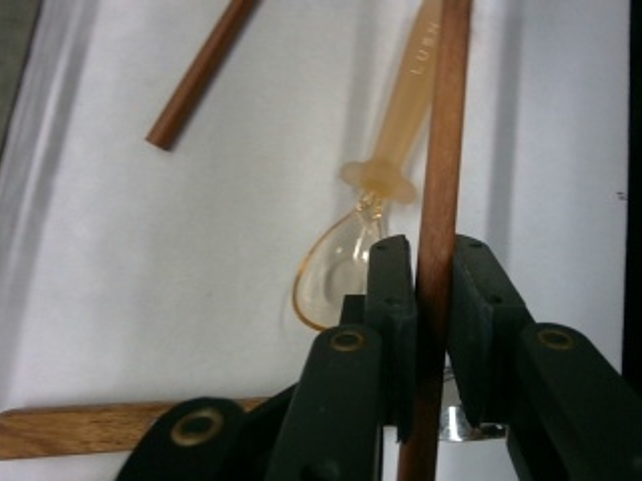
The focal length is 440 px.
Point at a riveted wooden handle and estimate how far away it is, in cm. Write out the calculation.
Pixel: (101, 427)
Edge pixels: (83, 406), (86, 452)
Size in pixels = √((86 − 83)² + (452 − 406)²) = 46 px
True size ≈ 1.5 cm
Depth = focal length × true size / size in pixels = 440 × 1.5 / 46 = 14.3 cm
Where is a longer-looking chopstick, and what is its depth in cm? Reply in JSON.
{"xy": [432, 275], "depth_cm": 9.4}
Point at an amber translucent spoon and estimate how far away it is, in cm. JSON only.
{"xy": [332, 273], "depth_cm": 15.5}
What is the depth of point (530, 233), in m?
0.150
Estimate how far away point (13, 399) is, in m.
0.157
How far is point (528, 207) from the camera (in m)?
0.152
